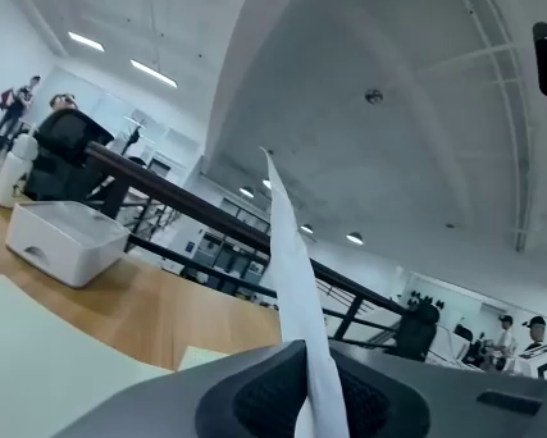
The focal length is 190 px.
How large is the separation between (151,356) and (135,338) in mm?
44

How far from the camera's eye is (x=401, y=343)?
1075mm

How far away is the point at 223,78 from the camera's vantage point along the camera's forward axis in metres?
1.875

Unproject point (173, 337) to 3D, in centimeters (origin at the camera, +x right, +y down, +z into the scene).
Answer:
(-19.0, 20.9, 30.0)

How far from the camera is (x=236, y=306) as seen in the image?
1.925 ft

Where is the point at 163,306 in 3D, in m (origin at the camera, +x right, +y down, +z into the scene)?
(-0.252, 0.187, 0.382)

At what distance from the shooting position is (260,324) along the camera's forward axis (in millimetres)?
534

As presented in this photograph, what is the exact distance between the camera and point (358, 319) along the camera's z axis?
1159mm

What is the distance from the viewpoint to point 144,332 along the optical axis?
0.272 metres

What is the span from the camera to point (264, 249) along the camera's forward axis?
0.819 m

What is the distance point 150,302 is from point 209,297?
212 millimetres

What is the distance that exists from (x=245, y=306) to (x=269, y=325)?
0.380 ft

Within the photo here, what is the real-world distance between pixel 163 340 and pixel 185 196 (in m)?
0.516

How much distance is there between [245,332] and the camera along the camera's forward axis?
1.474 feet

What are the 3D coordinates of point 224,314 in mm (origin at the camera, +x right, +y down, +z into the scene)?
(-142, 262, 496)

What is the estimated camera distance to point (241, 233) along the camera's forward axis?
0.775 metres

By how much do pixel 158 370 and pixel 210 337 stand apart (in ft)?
0.530

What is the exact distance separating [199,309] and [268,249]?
1.358 feet
